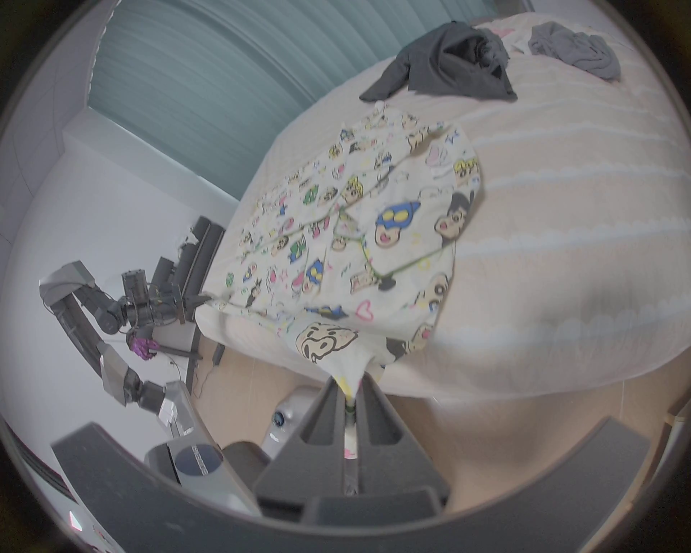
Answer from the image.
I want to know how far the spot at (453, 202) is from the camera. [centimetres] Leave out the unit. 15.9
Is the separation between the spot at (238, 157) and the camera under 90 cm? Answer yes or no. no
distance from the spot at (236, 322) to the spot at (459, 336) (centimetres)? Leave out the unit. 43.2
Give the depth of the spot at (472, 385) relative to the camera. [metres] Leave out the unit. 0.121
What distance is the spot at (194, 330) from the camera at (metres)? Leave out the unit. 1.827
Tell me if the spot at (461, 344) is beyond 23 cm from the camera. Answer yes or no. no
